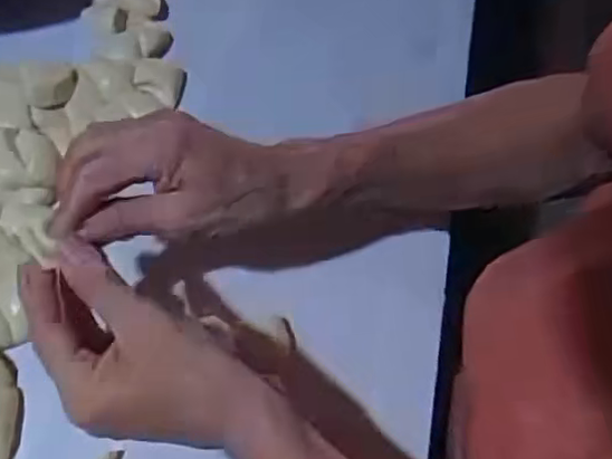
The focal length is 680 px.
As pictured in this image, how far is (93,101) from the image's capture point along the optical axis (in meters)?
0.512

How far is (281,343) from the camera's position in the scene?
0.459 m

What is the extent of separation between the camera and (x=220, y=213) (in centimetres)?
35.9

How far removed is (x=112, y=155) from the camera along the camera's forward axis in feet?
1.137

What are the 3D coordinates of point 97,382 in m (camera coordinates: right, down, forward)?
(-0.099, 0.072, 0.321)

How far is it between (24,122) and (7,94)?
2.9 centimetres

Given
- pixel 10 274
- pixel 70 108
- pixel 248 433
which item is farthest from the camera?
pixel 70 108

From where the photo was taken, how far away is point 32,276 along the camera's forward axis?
1.117 feet

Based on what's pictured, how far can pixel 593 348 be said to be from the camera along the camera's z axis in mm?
333

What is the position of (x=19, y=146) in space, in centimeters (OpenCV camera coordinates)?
(-20.7, -5.9, 46.5)

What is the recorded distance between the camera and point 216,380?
13.05 inches

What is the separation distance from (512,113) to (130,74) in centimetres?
28.3

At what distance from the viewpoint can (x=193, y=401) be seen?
0.329m

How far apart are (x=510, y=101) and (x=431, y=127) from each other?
0.051m

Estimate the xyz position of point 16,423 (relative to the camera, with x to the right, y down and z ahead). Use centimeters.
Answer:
(-17.7, 11.8, 41.0)

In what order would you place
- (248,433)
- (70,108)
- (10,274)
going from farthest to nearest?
(70,108) → (10,274) → (248,433)

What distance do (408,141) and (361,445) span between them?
0.622 feet

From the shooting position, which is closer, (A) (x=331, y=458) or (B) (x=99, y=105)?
(A) (x=331, y=458)

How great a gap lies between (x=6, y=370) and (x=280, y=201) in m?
0.208

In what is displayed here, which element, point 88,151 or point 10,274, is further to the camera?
point 10,274

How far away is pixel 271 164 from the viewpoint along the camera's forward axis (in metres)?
0.372

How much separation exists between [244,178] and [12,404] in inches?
8.13

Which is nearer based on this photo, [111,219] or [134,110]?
[111,219]
